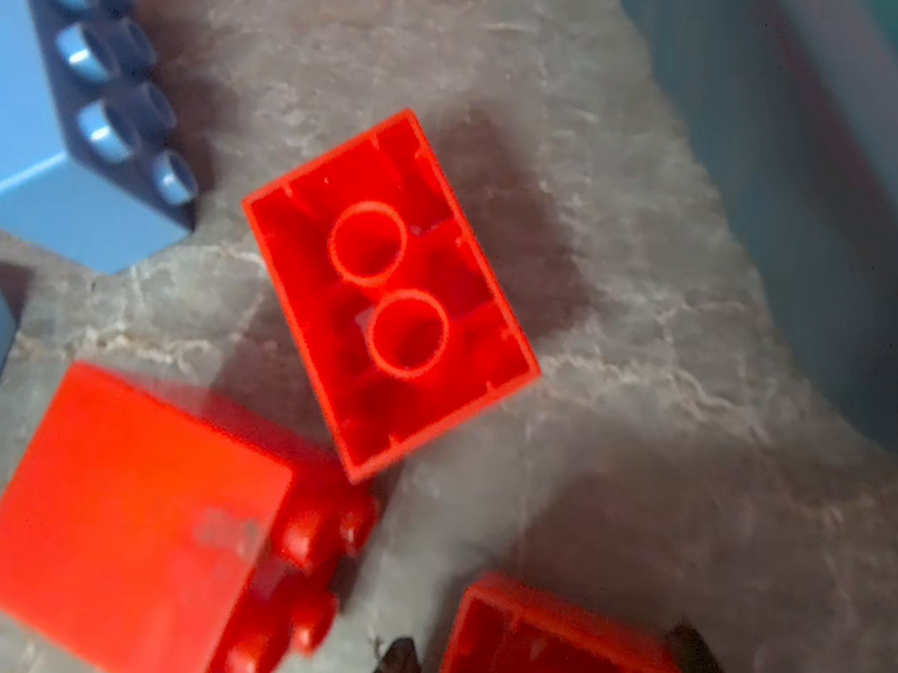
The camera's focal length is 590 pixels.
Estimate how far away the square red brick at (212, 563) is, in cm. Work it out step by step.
Physical span: about 4.9 cm
Edges: (21, 462), (330, 625)
Span in the image = sqrt((330 - 21)^2 + (625 - 462)^2) = 349 px
Distance from the camera = focal length * physical span / span in the image = 590 * 4.9 / 349 = 8.3 cm
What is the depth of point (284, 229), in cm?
9.9
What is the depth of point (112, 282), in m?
0.12
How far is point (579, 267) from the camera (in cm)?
11.4
